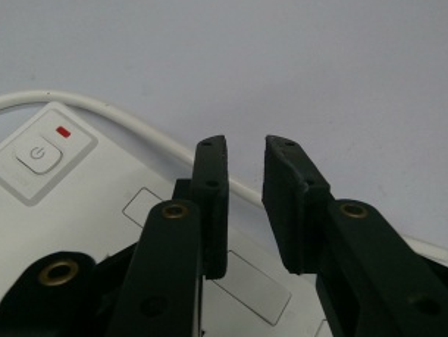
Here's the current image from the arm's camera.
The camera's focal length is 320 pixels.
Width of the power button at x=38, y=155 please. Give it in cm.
1.2cm
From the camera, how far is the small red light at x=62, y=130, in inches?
5.5in
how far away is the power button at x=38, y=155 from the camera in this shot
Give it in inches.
5.2in
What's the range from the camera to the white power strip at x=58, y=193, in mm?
128mm
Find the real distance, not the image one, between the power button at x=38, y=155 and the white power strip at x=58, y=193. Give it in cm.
1.9cm
